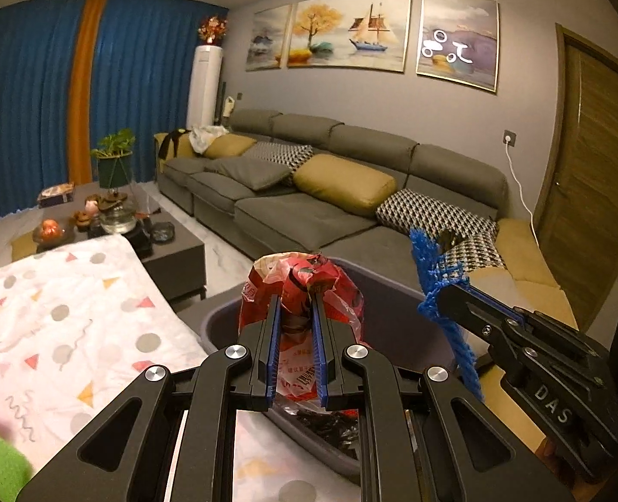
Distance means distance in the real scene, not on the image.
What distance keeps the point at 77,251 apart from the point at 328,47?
7.615 feet

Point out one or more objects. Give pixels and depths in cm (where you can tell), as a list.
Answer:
- dark coffee table (179,248): 87.2 cm
- white patterned cloth (63,321)
- grey sofa (300,205): 150.4 cm
- grey trash bin (390,313): 34.2 cm
- crumpled red plastic bag (300,278): 11.1 cm
- net (429,265)

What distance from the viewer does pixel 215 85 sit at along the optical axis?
2.508 metres

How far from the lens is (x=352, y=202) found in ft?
4.863

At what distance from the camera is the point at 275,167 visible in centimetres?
173.3

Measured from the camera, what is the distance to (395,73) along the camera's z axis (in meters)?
1.522

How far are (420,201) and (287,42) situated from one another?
6.711ft

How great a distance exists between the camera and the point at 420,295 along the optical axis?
1.015ft

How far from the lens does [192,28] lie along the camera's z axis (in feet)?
6.788

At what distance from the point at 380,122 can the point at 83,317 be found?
78.69 inches

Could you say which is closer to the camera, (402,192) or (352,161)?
(402,192)

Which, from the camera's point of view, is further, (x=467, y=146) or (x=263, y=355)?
(x=467, y=146)

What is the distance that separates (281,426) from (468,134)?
1832mm

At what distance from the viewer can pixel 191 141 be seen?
7.262ft

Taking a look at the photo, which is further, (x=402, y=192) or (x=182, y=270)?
(x=402, y=192)

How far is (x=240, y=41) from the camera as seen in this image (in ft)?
7.535

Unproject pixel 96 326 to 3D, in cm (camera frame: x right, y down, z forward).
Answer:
(-26.3, 10.0, 23.8)

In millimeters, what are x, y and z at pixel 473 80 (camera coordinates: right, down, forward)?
(1106, -1098, 1200)
